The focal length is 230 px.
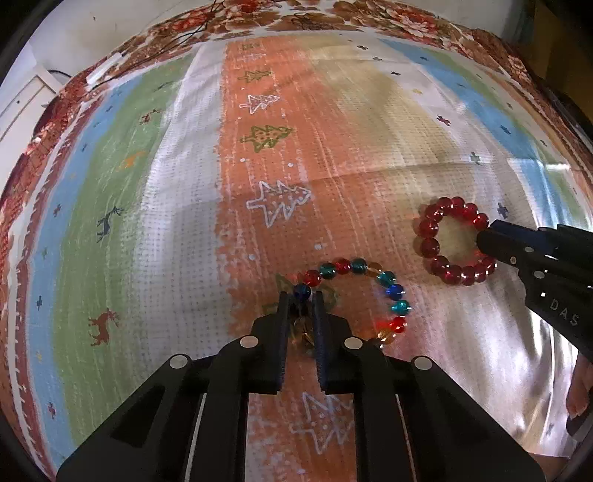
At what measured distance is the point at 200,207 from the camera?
0.472 ft

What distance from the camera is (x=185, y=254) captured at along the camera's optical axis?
12.9cm

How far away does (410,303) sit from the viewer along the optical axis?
11.8 cm

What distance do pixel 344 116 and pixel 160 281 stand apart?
0.653 ft

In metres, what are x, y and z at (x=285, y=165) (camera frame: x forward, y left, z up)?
(0.158, 0.011, 0.057)

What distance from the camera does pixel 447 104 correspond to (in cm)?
20.3

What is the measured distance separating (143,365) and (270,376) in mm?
96

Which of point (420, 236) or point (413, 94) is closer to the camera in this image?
point (420, 236)

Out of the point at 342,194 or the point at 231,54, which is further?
the point at 231,54

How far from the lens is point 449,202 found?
5.43 inches

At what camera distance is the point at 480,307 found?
0.113m

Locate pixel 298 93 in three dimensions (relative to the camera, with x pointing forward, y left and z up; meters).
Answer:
(0.202, 0.002, 0.159)

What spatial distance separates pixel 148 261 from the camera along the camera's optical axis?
12.6cm

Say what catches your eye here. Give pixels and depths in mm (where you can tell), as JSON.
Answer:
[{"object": "red bracelet", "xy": [430, 235]}, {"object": "striped cloth", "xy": [184, 222], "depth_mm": 139}, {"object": "multicoloured bead bracelet", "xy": [390, 291]}]

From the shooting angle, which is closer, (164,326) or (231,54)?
(164,326)

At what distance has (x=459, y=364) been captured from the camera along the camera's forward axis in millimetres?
100

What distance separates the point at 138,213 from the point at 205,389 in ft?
0.471

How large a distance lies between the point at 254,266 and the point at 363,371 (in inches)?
3.32
